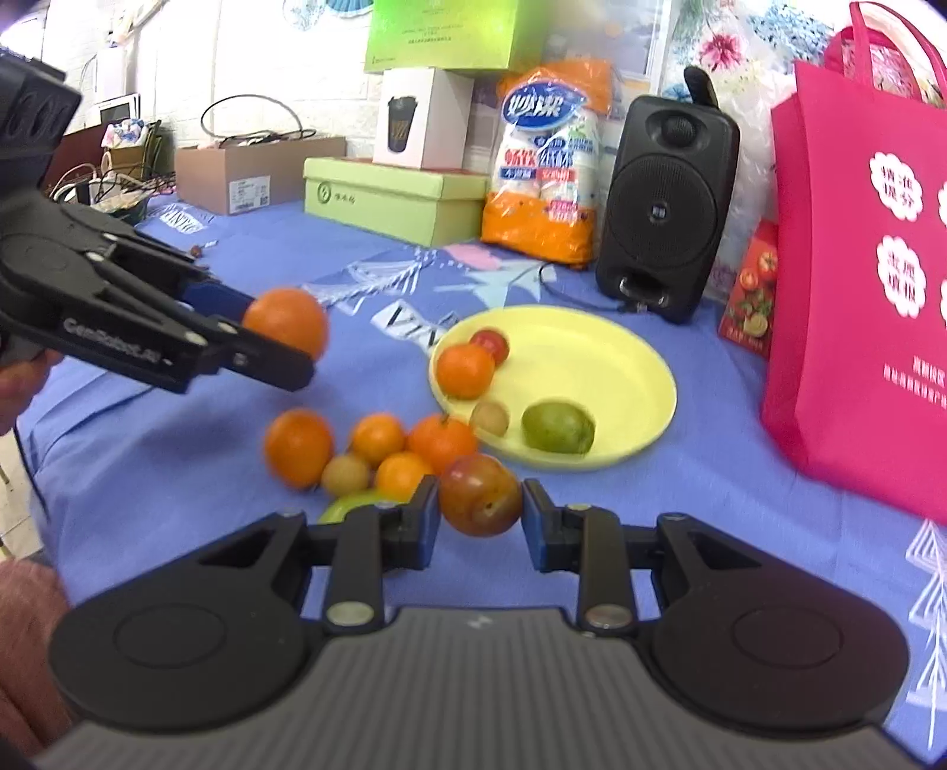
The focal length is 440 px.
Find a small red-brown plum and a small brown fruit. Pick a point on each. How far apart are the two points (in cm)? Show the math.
Small red-brown plum: at (480, 494), depth ≈ 12.5 cm
Small brown fruit: at (491, 416), depth ≈ 27.1 cm
Gap across the image ≈ 1.3 cm
Depth gap = 27.1 - 12.5 = 14.6 cm
Total distance = √(gap across the image² + depth gap²) = √(1.3² + 14.6²) = 14.7 cm
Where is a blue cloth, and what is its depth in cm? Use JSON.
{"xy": [177, 450], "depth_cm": 23.0}
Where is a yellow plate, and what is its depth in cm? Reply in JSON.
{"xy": [614, 355], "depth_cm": 36.3}
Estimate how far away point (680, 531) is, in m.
0.080
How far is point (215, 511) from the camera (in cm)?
20.3
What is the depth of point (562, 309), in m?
0.390
